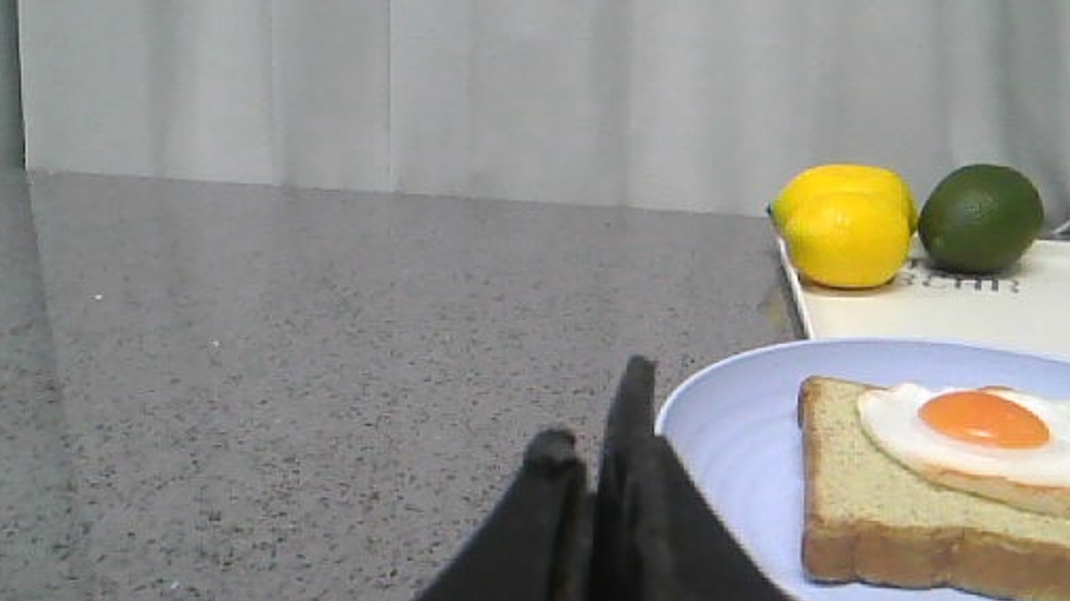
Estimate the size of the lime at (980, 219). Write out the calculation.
True size ≈ 7.1 cm
Opposite edges: (921, 219), (1043, 219)
Apparent size = 1043 - 921 = 122 px
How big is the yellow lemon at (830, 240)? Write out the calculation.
True size ≈ 7.0 cm
Opposite edges: (784, 240), (908, 240)
Apparent size = 908 - 784 = 124 px
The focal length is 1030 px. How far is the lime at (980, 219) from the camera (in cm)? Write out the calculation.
Depth = focal length × true size / apparent size = 1030 × 7.1 / 122 = 59.9 cm
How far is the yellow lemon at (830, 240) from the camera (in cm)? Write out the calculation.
Depth = focal length × true size / apparent size = 1030 × 7.0 / 124 = 58.1 cm
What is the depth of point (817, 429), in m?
0.360
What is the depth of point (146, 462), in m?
0.368
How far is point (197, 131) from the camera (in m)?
0.802
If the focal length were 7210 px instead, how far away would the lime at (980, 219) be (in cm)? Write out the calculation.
Depth = focal length × true size / apparent size = 7210 × 7.1 / 122 = 419.6 cm
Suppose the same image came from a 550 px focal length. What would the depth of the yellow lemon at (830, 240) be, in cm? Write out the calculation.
Depth = focal length × true size / apparent size = 550 × 7.0 / 124 = 31.0 cm
